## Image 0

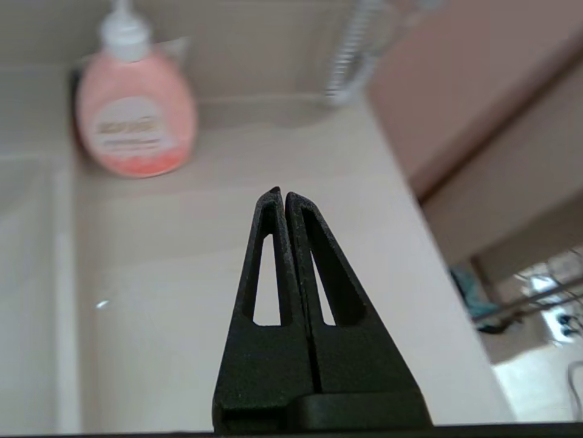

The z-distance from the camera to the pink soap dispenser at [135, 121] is 327 mm.
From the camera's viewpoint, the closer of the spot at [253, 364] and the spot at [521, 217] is the spot at [253, 364].
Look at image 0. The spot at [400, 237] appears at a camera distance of 440 mm.
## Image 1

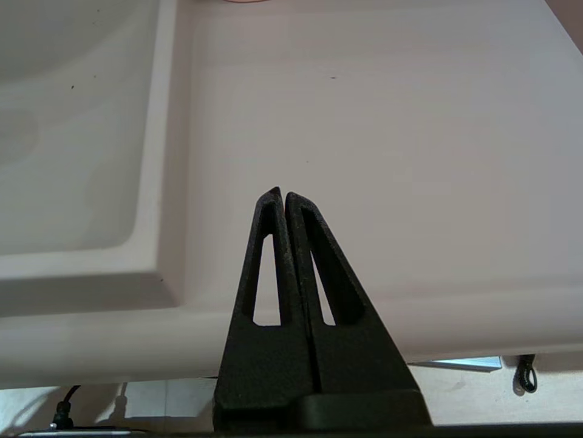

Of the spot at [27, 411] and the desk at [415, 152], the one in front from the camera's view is the desk at [415, 152].
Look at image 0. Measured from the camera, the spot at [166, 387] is 315 mm away.
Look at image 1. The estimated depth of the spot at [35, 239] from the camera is 300 mm.
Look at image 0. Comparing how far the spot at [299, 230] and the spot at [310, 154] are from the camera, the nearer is the spot at [299, 230].
